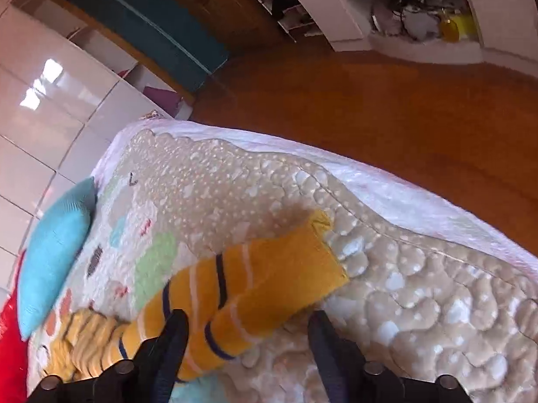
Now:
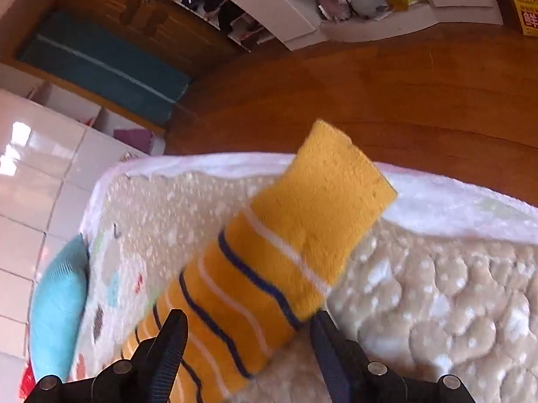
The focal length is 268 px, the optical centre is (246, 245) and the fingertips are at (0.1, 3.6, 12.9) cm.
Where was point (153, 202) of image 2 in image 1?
[176, 159]
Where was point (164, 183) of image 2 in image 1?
[189, 144]
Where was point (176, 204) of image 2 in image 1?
[198, 164]
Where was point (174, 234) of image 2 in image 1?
[190, 188]
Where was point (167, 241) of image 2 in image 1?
[183, 194]
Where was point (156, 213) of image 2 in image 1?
[177, 168]
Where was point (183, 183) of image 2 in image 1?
[208, 147]
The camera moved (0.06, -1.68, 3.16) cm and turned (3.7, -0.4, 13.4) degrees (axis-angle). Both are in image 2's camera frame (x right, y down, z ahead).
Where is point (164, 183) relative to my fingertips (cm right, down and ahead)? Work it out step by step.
Match in image 1: (189, 144)
Lens distortion: small
Without the rotation = (189, 144) rotated by (-3.7, 0.4, -13.4) degrees = (173, 179)
Disparity in x = 173 − 164 = 9 px, too small to triangulate
Depth ≈ 32.9 cm
Right of the camera ≈ -10.7 cm
Down from the camera ≈ -8.0 cm
From the fingertips = (right, down, depth) − fingertips = (-10.7, -8.0, 32.9) − (0.1, 3.6, 12.9) = (-10.8, -11.6, 20.0) cm
Is that point where the fingertips would close? no
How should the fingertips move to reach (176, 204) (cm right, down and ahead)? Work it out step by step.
Match in image 1: (198, 164)
Lens distortion: small
Without the rotation = (198, 164) rotated by (-3.7, 0.4, -13.4) degrees = (185, 195)
Disparity in x = 185 − 176 = 9 px, too small to triangulate
Depth ≈ 26.7 cm
Right of the camera ≈ -7.2 cm
Down from the camera ≈ -4.2 cm
From the fingertips = (right, down, depth) − fingertips = (-7.2, -4.2, 26.7) − (0.1, 3.6, 12.9) = (-7.3, -7.8, 13.8) cm
Is that point where the fingertips would close? no
